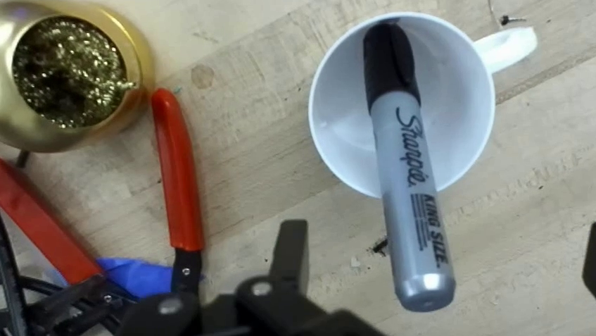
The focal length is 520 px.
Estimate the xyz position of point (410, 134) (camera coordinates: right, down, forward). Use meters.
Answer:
(0.044, -0.013, 0.199)

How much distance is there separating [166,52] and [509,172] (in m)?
0.198

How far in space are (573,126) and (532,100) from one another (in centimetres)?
2.9

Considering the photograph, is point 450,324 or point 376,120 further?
point 450,324

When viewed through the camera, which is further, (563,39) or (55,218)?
(55,218)

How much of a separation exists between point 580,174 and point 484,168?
57 millimetres

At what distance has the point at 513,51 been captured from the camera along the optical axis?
19.9 cm

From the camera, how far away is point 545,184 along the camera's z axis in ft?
0.943

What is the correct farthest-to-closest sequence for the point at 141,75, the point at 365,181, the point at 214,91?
the point at 214,91 > the point at 141,75 > the point at 365,181

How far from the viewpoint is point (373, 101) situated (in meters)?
0.220

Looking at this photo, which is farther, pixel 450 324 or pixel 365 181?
pixel 450 324

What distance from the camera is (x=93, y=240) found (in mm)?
304

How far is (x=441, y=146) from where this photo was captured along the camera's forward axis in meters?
0.215

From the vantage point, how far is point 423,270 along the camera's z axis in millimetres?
164

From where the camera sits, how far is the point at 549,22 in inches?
10.43

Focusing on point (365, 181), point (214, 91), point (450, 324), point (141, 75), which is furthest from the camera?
point (450, 324)

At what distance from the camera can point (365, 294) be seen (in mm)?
309

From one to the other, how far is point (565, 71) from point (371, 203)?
0.424 ft

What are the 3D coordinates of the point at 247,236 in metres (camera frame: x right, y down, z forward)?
(-0.029, 0.040, 0.301)

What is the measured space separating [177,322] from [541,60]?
24.4 cm

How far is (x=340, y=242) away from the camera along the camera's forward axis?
0.301 m

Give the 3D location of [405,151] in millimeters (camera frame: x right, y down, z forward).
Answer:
(41, -6, 195)

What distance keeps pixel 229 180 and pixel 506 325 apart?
0.636 ft
